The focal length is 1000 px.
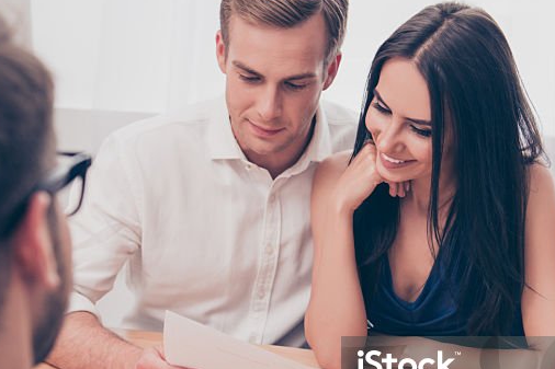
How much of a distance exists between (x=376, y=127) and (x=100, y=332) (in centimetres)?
58

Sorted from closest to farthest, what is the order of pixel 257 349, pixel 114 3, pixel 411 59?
pixel 257 349 → pixel 411 59 → pixel 114 3

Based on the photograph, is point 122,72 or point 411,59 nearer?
point 411,59

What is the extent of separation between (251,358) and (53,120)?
66cm

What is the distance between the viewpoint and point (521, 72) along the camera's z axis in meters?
2.61

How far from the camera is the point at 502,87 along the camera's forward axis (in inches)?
65.9

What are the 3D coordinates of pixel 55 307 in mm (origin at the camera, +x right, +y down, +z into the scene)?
(-163, 90, 722)

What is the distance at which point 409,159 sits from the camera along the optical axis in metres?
1.69

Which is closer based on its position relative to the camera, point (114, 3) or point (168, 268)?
point (168, 268)

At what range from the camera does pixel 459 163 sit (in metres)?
1.69

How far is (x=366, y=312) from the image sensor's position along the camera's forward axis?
1805 mm

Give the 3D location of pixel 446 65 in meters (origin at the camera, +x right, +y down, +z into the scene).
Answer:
(0.27, -0.19, 1.64)

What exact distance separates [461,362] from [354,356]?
163 millimetres

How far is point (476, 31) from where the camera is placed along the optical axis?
5.46 ft

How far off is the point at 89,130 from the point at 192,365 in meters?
1.85

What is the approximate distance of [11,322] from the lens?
0.67m

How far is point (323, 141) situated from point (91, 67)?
1370 mm

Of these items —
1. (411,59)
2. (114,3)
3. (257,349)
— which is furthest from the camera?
(114,3)

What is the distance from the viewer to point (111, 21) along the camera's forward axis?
2.89 meters

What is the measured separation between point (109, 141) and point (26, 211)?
1.27m

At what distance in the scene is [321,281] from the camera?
173 cm

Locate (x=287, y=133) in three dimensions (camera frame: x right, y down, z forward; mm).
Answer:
(18, -91, 1787)
